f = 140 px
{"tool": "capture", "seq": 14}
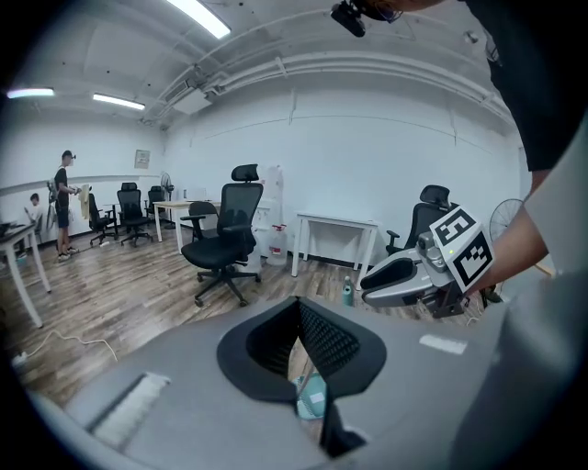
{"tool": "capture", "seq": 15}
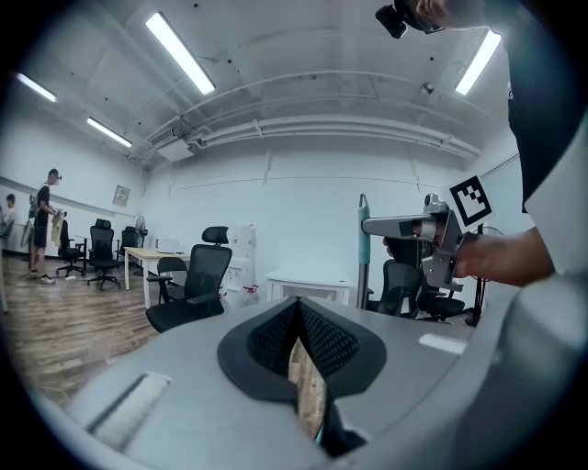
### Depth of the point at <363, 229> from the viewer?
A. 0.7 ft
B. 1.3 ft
A

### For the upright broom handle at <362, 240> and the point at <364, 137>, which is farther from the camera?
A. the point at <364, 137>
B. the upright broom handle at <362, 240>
A

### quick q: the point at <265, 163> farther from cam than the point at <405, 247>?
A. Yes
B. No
A

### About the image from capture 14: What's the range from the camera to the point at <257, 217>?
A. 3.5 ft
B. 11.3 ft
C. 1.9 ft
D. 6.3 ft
D

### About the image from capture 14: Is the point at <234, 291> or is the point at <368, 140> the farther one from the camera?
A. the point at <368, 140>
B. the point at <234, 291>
A

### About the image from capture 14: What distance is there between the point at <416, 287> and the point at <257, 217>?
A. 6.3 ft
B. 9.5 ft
A

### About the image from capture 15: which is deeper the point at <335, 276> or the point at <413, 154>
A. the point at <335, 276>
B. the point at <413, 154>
B

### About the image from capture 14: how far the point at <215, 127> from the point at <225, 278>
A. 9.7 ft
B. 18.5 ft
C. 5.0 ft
A

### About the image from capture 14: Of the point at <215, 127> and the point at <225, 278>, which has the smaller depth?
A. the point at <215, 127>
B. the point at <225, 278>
B

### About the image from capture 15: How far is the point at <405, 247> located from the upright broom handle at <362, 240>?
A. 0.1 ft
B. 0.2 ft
B

